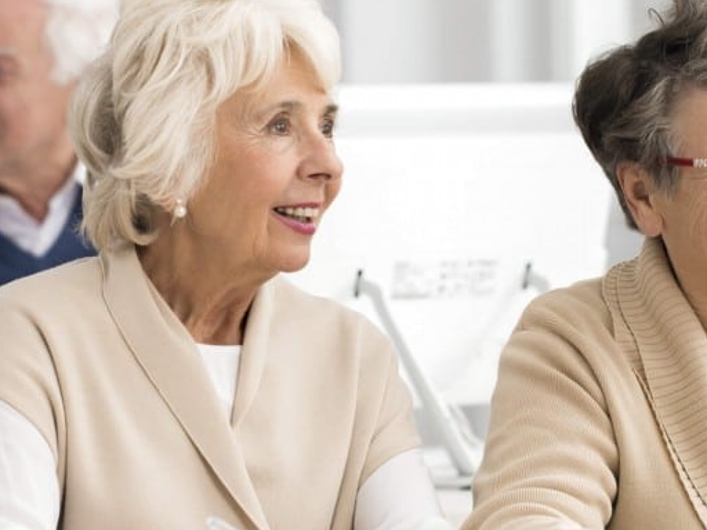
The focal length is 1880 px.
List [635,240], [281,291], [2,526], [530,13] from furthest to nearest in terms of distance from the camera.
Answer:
[530,13] → [635,240] → [281,291] → [2,526]

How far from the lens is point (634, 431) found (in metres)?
1.91

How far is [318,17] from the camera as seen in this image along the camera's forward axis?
203 cm

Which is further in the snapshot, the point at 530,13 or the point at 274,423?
the point at 530,13

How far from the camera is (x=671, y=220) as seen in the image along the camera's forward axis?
2008mm

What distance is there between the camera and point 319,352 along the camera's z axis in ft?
6.54

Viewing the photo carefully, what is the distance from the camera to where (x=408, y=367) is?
270 cm

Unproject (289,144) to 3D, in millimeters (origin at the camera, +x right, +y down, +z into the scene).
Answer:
(-69, -130, 2018)

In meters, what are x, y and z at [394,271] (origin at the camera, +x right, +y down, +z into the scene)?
(0.06, 0.01, 2.63)

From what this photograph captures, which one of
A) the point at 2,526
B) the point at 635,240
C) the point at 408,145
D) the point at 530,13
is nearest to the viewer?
the point at 2,526

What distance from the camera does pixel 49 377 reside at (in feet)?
6.03

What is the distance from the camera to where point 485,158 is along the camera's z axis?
2612 millimetres

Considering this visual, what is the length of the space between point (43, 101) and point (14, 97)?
58 millimetres

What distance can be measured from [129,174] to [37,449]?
322 millimetres

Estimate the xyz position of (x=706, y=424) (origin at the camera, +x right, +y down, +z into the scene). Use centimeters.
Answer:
(36, 16, 190)

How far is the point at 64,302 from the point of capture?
1.90 meters

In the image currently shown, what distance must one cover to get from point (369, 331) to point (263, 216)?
171 millimetres

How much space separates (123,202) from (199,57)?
0.57ft

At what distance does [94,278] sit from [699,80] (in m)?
0.67

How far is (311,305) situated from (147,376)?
0.76 ft

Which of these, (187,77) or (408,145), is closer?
(187,77)

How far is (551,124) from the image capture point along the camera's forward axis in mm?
2649
